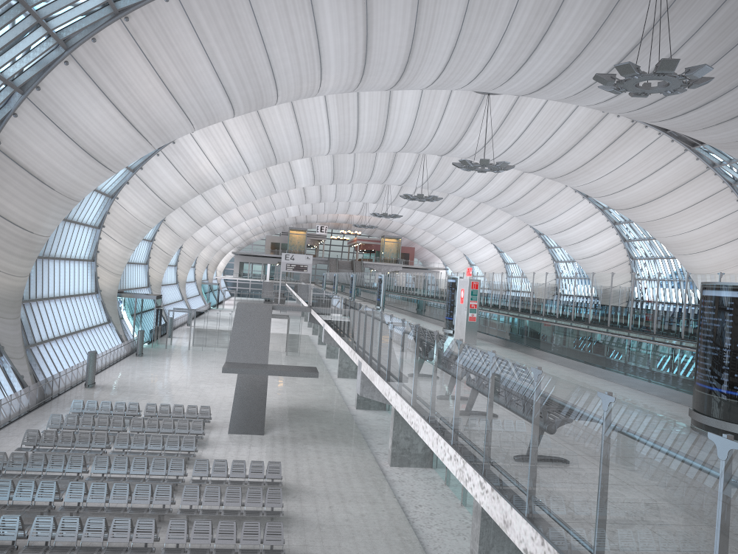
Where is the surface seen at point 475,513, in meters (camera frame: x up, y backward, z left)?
(-5.06, -13.99, -2.28)

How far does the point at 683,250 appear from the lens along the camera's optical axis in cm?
5348

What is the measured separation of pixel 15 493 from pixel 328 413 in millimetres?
16714

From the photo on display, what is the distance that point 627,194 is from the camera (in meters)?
50.9

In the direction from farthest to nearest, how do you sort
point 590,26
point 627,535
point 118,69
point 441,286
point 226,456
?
point 441,286, point 590,26, point 118,69, point 226,456, point 627,535

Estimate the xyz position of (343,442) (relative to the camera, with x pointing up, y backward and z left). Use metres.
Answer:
(-6.61, -26.06, 1.00)

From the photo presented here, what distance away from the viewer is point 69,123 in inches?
1005

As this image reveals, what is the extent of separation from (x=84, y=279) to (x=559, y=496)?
143 feet

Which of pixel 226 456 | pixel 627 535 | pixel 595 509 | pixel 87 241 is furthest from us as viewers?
pixel 87 241

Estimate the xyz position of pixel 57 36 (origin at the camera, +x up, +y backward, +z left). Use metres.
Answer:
(8.13, -22.05, 10.53)

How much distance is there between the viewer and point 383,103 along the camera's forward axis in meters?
43.3

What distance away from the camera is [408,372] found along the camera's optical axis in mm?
8789

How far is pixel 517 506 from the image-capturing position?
15.6 ft

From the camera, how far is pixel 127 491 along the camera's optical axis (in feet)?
54.8

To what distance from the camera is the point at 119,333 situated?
47172 millimetres

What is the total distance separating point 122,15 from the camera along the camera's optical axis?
2280cm

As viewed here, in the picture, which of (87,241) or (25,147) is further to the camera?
(87,241)

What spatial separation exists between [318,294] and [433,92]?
2117cm

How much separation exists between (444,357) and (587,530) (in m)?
3.39

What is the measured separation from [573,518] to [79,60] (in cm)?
2485

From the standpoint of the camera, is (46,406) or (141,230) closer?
(46,406)

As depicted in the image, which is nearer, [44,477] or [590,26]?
[44,477]

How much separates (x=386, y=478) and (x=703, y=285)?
15.8 metres
